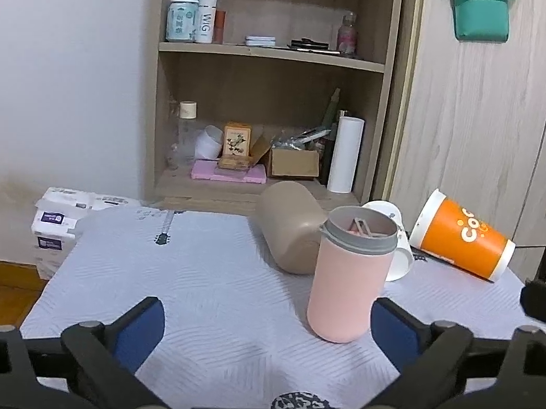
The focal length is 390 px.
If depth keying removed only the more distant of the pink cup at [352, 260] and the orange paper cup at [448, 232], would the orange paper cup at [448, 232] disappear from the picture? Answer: yes
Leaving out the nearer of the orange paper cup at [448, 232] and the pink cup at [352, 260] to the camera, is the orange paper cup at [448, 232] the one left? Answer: yes
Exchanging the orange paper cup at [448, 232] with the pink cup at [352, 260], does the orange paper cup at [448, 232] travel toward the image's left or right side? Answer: left
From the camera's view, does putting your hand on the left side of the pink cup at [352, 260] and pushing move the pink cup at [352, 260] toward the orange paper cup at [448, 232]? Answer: yes
